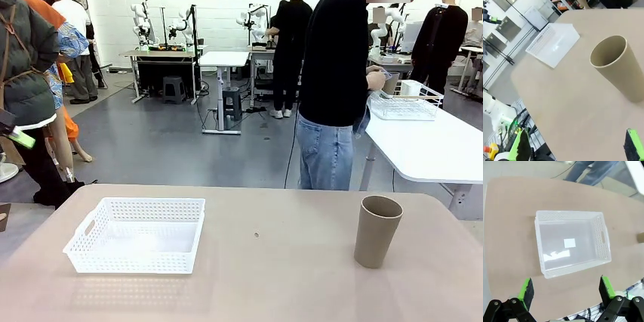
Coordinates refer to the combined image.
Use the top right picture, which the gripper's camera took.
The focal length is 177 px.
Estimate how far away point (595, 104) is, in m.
0.499
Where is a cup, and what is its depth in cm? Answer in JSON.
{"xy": [619, 68], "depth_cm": 32.3}
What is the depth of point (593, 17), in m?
0.823
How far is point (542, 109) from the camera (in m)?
0.653
